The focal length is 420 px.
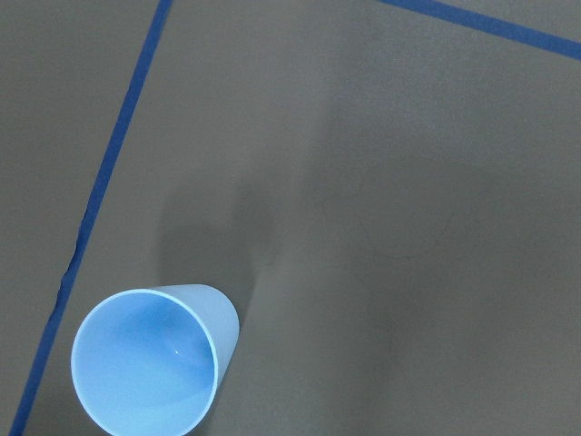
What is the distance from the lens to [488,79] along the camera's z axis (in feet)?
0.876

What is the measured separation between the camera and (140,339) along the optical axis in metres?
0.261

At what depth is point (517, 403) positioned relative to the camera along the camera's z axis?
26.3 centimetres

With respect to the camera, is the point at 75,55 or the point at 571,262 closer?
the point at 571,262

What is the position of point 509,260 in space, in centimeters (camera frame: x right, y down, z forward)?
(13.9, 2.8, 26.5)

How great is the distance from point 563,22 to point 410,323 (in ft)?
0.701

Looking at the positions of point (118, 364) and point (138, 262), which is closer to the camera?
point (118, 364)

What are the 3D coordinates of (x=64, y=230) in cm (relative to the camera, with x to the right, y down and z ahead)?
(-16.4, 1.0, 30.3)

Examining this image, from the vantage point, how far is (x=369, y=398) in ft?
0.900

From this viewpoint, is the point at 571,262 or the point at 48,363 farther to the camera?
the point at 48,363

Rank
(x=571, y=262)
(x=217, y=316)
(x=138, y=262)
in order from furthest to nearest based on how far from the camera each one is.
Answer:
(x=138, y=262)
(x=571, y=262)
(x=217, y=316)

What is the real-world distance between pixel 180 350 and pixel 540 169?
26.2 centimetres

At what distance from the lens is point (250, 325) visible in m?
0.285

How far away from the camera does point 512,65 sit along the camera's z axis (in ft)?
0.870

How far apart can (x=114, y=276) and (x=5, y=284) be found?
87 mm

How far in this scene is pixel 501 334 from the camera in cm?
26.5

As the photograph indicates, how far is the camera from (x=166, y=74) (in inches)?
11.58

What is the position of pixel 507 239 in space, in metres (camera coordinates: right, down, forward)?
(0.138, 0.014, 0.265)

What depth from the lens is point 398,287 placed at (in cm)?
27.3

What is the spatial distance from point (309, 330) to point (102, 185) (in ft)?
0.584

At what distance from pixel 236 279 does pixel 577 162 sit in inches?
9.09

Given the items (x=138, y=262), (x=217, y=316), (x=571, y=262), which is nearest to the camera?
(x=217, y=316)

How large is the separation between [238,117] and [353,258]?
0.123 meters
